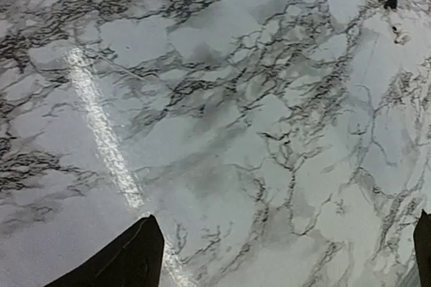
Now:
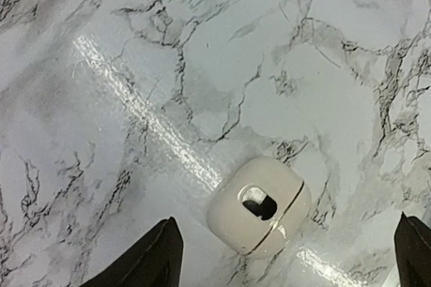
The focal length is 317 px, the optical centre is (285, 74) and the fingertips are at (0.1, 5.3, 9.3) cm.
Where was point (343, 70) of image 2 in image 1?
[369, 205]
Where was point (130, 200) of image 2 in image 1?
[246, 262]
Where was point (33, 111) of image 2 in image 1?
[191, 189]
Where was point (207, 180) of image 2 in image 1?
[290, 258]
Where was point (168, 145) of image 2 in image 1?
[275, 232]
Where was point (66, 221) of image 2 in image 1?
[199, 270]
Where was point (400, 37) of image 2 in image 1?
[403, 188]
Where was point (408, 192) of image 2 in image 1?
[383, 285]
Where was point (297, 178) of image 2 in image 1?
[333, 265]
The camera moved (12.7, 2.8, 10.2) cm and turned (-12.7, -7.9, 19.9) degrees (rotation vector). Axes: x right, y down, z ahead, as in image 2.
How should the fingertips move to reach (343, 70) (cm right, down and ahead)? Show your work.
In image 1: (369, 205)
Lens distortion: too large to triangulate
Depth ~ 21.9 cm
Right of the camera = (x - centre x) * depth / focal length = (343 - 285) * 21.9 / 317 = 4.0 cm
Down from the camera = (y - centre y) * depth / focal length = (70 - 74) * 21.9 / 317 = -0.3 cm
From the fingertips = (right, down, depth) - fingertips = (4.0, -0.3, 21.9) - (0.1, 5.3, 9.3) = (3.9, -5.6, 12.6) cm
Between the fingers? no
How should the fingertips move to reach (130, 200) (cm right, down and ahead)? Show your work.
In image 1: (246, 262)
Lens distortion: too large to triangulate
Depth ~ 14.6 cm
Right of the camera ~ -8.3 cm
Down from the camera ~ 6.7 cm
From the fingertips = (right, down, depth) - fingertips = (-8.3, 6.7, 14.6) - (0.1, 5.3, 9.3) = (-8.4, 1.4, 5.3) cm
Between the fingers? no
